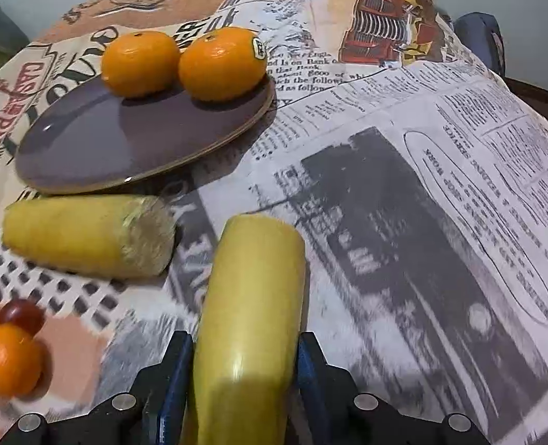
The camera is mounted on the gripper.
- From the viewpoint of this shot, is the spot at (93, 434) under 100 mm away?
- Yes.
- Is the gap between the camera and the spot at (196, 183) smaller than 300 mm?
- Yes.
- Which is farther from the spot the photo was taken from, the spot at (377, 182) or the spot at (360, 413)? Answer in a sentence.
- The spot at (377, 182) is further.
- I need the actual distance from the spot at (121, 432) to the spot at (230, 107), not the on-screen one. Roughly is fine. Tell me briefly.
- Somewhere around 201 mm.
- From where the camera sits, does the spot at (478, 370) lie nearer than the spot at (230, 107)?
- Yes.
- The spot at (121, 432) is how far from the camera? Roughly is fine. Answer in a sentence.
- It's about 57 mm away.
